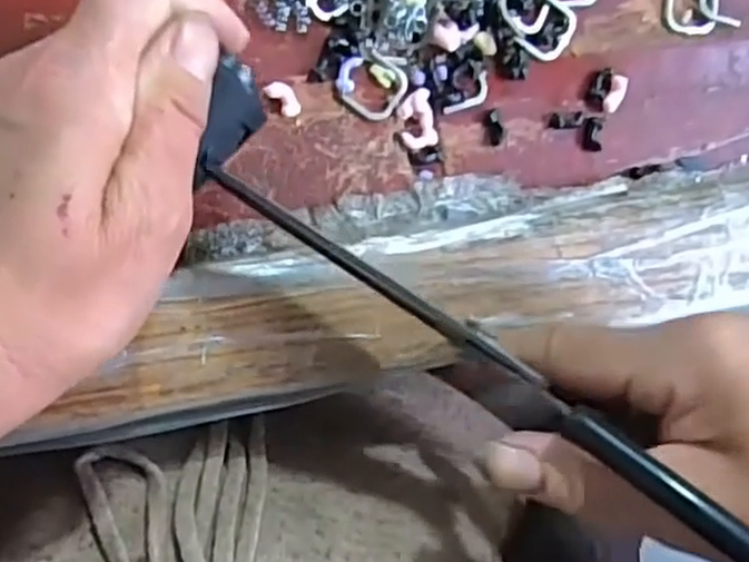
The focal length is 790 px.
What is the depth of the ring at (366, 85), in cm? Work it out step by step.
Endpoints: (340, 65), (400, 103)
True size ≈ 2.2 cm
Apparent size = √((400 − 340)² + (103 − 65)²) = 71 px
Depth = focal length × true size ÷ apparent size = 790 × 2.2 ÷ 71 = 24.5 cm
